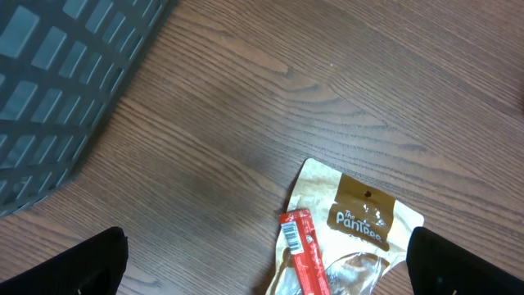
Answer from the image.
* **fingertips to the bag seen at (359, 221) along approach axis:** 150 mm.
* **required lateral move for the bag seen at (359, 221):** Right.
